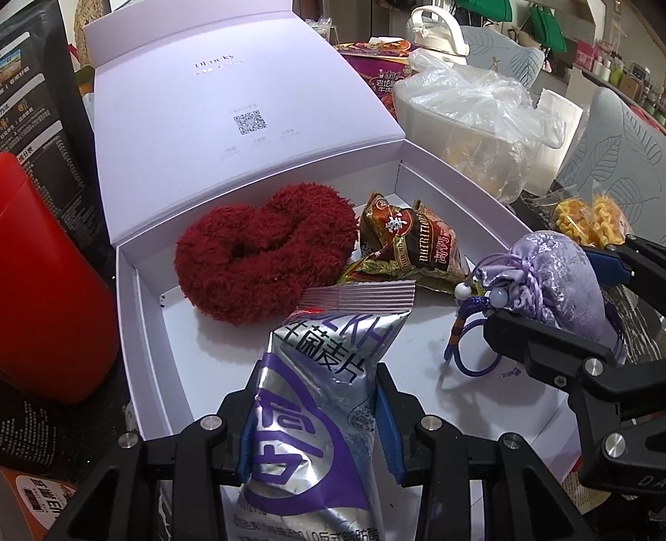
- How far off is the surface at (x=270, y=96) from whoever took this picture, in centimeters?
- The surface at (x=270, y=96) sits about 18.0 centimeters away.
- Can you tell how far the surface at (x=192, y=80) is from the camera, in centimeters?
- Its depth is about 16.8 centimeters.
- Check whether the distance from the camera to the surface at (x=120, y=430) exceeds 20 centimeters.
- Nope.
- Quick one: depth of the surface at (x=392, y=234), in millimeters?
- Somewhere near 146 millimeters.
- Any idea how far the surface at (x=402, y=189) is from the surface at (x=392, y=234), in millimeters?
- Estimated: 103 millimeters.
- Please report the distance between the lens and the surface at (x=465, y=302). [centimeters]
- Somewhere near 10.8 centimeters.
